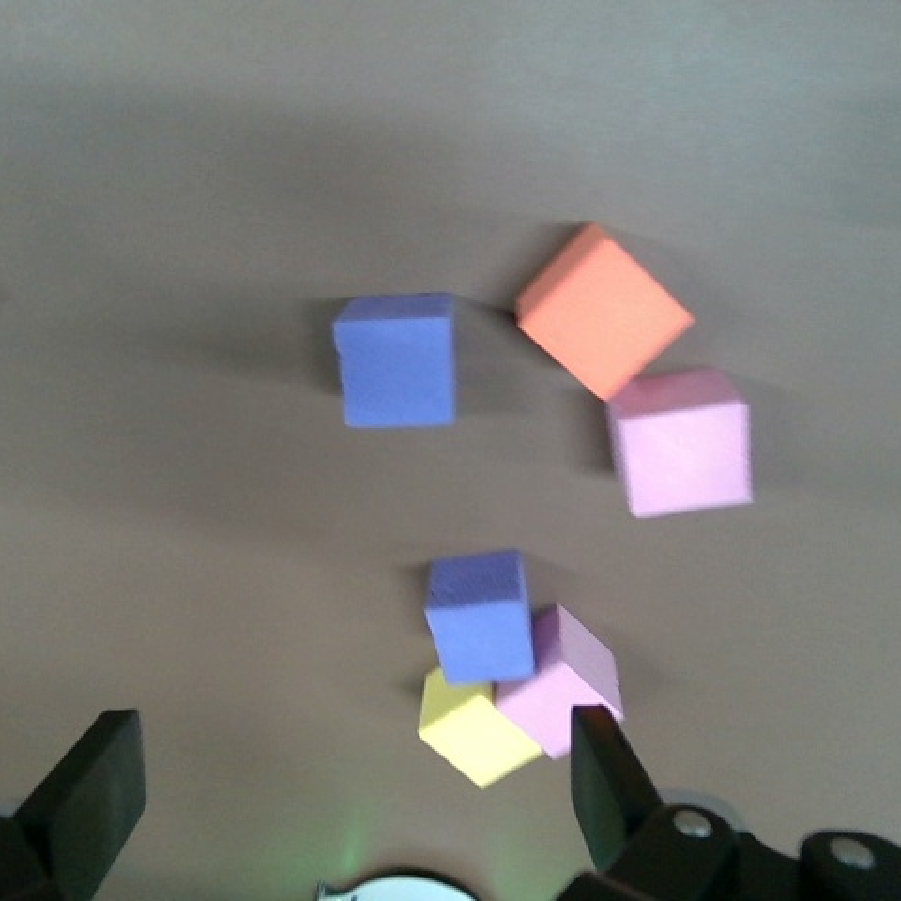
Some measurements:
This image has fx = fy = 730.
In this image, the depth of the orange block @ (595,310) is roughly 35.3cm.
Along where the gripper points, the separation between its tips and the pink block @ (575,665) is 28.5cm.
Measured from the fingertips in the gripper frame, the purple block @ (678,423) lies 15.4cm right, 5.0cm up and 21.8cm forward.
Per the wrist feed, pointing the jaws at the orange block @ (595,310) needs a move up.
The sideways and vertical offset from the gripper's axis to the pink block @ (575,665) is 12.1cm right and 10.9cm down.
